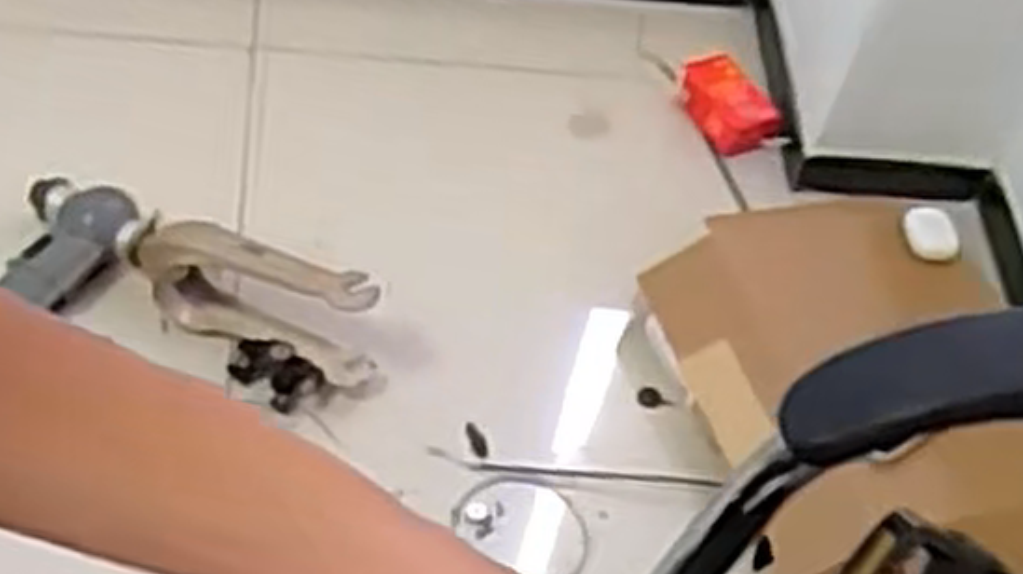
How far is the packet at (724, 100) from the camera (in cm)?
162.3
